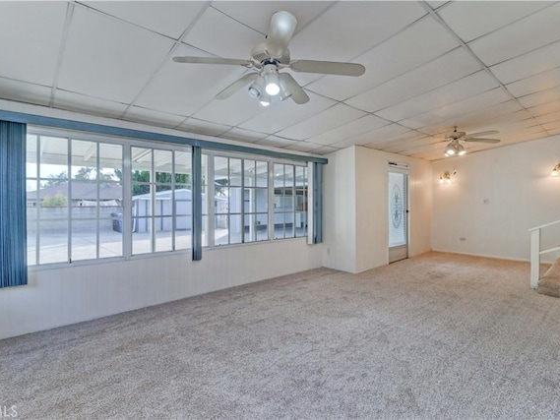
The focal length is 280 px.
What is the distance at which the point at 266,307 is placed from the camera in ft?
11.9

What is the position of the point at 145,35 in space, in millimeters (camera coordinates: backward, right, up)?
(-1928, -941, 1213)

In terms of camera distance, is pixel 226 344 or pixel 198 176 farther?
pixel 198 176

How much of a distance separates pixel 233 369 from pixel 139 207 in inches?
99.1

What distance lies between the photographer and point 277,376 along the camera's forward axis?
7.13 feet

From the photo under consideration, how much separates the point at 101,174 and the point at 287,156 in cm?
302

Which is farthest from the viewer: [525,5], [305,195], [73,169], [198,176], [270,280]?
[305,195]

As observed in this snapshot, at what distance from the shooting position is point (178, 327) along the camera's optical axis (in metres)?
3.06

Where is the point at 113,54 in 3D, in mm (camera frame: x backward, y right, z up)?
(-2126, -1280, 1195)

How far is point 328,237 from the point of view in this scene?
231 inches

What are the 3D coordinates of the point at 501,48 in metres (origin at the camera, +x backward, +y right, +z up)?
(-2.25, 1.79, 1.30)

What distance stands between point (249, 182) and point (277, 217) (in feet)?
2.90

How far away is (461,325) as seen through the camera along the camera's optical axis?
3009mm

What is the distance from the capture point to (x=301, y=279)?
194 inches

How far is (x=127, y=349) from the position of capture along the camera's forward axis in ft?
8.50

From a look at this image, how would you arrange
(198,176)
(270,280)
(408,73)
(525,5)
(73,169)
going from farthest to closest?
(270,280) > (198,176) > (73,169) > (408,73) > (525,5)

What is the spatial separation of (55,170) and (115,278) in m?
1.46

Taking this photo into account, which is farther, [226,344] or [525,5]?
[226,344]

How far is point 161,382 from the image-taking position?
2.11 metres

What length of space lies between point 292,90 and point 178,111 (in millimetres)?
1766

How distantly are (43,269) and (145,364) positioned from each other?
5.78 feet

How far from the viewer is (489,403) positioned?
184 cm

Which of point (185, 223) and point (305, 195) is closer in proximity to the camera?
point (185, 223)
